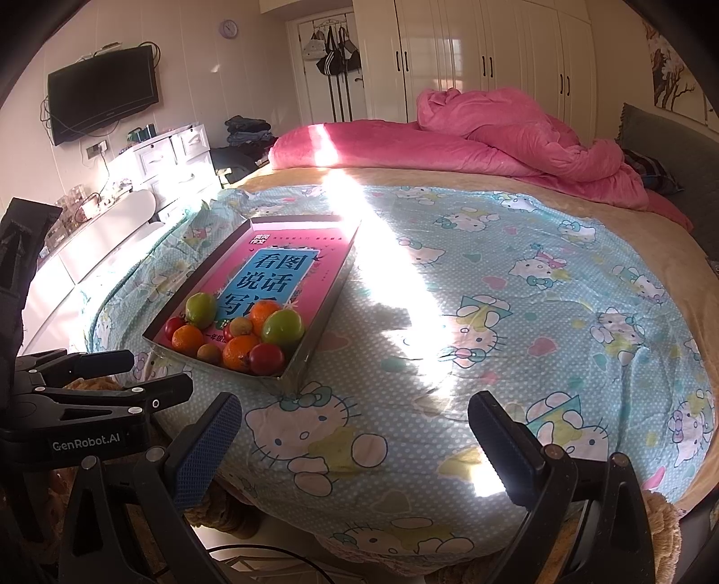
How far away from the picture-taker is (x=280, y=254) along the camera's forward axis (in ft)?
1.37

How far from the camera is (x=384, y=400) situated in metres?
0.24

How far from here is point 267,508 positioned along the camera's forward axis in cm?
25.0

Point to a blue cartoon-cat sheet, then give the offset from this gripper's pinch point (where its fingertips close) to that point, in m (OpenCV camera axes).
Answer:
(516,314), offset (0.188, -0.036, 0.159)

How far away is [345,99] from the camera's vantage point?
2590mm

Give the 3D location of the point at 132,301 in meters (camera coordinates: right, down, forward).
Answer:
(-0.399, -0.023, 0.373)

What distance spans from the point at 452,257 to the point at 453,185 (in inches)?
13.39

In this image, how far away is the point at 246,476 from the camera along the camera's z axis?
232 mm

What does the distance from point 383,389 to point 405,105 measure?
278.3cm

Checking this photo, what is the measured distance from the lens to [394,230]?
0.46m

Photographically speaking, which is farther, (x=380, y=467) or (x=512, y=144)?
(x=512, y=144)

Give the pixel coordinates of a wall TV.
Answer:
(104,91)

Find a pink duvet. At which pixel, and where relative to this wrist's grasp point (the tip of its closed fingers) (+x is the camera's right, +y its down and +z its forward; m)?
(494,134), offset (0.436, -0.608, 0.528)

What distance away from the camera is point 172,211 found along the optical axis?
1.20 m

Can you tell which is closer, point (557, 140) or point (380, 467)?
point (380, 467)

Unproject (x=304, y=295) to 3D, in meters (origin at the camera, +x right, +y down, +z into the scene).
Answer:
(-0.065, -0.023, 0.341)

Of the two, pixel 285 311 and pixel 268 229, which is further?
pixel 268 229

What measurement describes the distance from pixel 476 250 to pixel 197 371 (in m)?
0.42

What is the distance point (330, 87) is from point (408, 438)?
3.66 meters

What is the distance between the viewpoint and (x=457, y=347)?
0.887 feet
